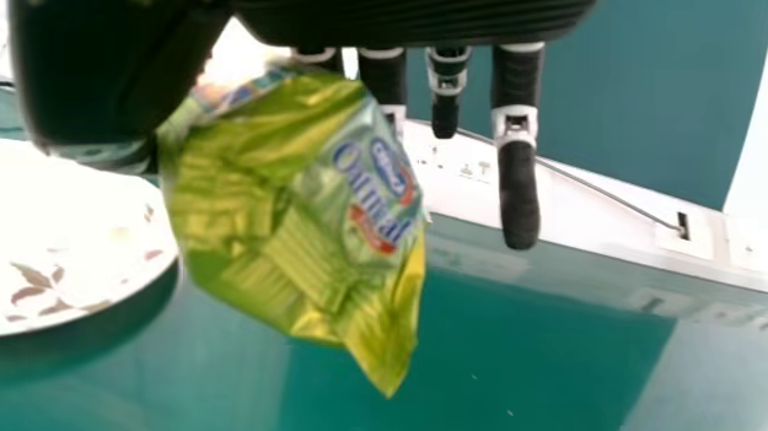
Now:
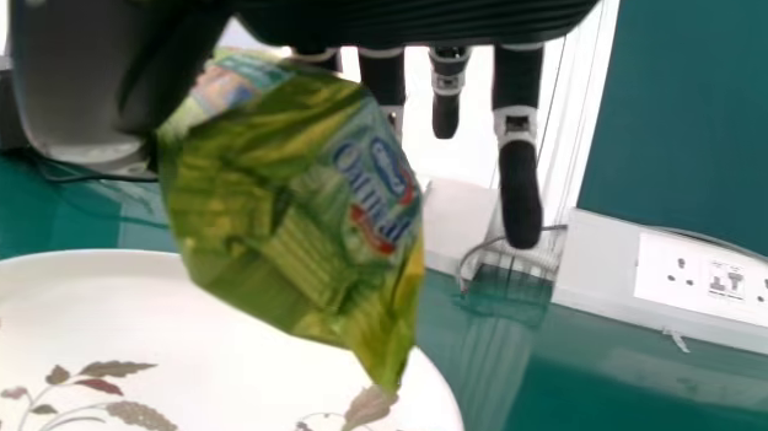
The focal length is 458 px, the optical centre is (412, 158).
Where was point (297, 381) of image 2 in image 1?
[73, 226]
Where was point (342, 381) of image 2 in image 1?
[107, 227]
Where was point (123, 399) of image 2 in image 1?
out of view
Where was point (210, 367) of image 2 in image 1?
[12, 219]
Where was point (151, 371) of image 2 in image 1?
out of view
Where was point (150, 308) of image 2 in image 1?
out of view
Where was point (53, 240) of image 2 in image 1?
out of view
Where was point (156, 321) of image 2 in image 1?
out of view
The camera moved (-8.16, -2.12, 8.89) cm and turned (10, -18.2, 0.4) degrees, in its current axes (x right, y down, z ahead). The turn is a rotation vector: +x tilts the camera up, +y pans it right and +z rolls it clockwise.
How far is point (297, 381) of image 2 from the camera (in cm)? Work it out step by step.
Match in image 1: (73, 226)
Lens distortion: too large to triangulate
Depth by eye ~ 23.6 cm
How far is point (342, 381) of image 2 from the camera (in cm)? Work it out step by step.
Match in image 1: (107, 227)
Lens distortion: too large to triangulate
Depth by eye ~ 24.5 cm
